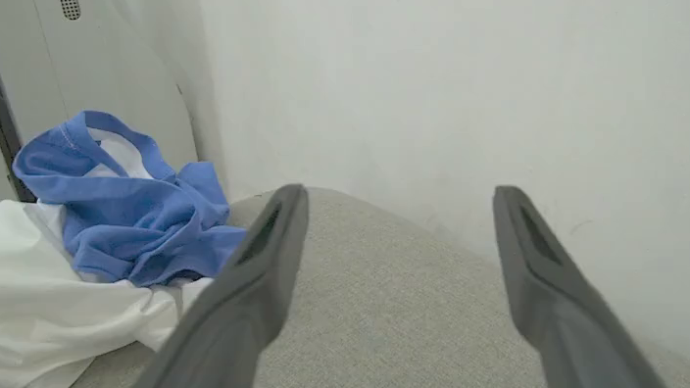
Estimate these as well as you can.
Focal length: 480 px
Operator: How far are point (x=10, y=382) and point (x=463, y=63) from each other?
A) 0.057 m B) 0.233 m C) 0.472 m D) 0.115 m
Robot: C
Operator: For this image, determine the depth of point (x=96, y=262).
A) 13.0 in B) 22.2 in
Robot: A
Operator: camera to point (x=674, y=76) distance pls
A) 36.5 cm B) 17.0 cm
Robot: A
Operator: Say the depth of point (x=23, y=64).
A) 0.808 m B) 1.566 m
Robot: A
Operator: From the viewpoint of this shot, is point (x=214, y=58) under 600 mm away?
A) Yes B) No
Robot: B
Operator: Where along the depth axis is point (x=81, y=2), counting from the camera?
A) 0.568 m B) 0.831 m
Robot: B
